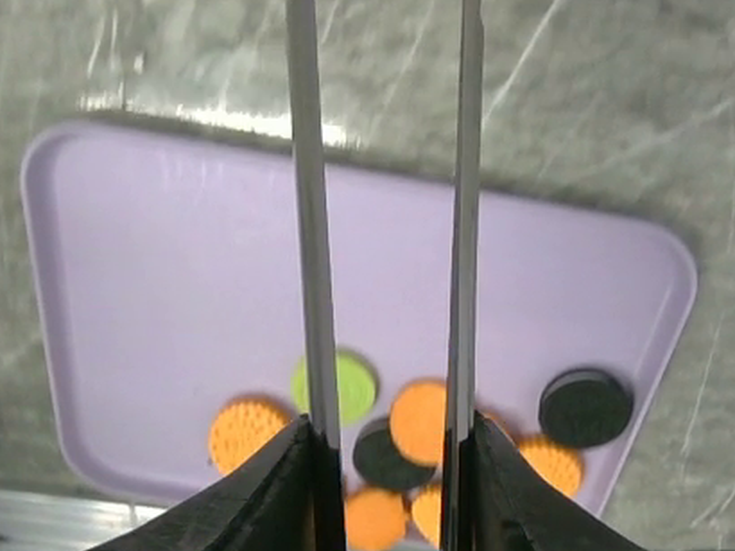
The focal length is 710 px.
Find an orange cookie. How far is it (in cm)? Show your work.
Location: (244, 428)
Edges: (209, 455), (272, 402)
Size in pixels = √((272 − 209)² + (455 − 402)²) = 82 px
Actual size ≈ 4.6 cm
Depth = focal length × actual size ÷ size in pixels = 710 × 4.6 ÷ 82 = 39.8 cm
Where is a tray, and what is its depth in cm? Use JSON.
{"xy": [164, 236], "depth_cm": 33.1}
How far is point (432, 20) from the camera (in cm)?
27.7
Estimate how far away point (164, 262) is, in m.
0.34
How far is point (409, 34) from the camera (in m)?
0.28
